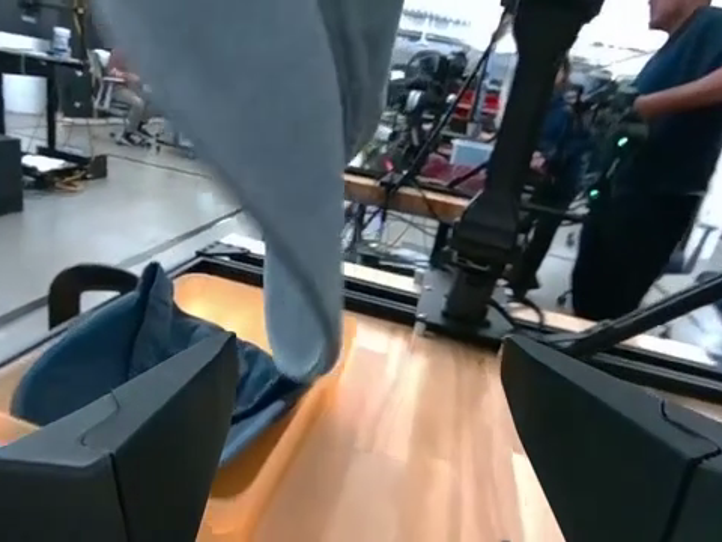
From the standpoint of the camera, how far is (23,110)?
3.582m

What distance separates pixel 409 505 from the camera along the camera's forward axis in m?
0.354

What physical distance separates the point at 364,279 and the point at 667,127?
133.3 centimetres

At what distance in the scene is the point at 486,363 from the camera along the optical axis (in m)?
0.585

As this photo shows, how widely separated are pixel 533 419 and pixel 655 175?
1.787 m

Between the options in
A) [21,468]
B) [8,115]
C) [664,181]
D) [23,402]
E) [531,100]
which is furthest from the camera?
[8,115]

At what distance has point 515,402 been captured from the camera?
0.339 feet

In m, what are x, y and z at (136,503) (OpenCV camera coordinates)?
(-0.029, 0.030, 0.060)

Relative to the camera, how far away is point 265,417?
0.355 m

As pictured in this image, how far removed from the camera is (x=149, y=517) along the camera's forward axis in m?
0.064

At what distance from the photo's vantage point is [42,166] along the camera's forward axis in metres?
3.404

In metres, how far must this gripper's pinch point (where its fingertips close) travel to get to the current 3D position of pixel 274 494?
0.267

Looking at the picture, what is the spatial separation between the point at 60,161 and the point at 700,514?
4318 millimetres

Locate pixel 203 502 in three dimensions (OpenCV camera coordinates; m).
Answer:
(-0.028, 0.041, 0.085)

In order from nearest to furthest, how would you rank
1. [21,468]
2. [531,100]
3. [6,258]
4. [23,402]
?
1. [21,468]
2. [23,402]
3. [531,100]
4. [6,258]

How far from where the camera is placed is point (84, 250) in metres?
2.629

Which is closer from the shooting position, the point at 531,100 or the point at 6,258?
the point at 531,100

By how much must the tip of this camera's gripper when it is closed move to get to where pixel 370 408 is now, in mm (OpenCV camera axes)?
(4, 108, 345)

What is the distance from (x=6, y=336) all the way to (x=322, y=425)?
191.2 centimetres

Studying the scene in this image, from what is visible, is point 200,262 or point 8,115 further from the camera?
point 8,115

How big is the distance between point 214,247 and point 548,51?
0.493 metres

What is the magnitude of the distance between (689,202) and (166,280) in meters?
1.733

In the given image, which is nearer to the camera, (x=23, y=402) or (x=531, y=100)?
(x=23, y=402)

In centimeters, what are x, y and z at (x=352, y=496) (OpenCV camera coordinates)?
(-0.7, 16.3, 35.1)

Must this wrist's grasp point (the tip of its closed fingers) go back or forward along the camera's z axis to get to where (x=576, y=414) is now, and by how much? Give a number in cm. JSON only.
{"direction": "back", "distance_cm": 2.7}

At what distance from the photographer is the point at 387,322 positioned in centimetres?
63.6

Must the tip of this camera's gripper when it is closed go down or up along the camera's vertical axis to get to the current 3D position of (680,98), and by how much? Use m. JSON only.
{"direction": "up", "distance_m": 0.530}
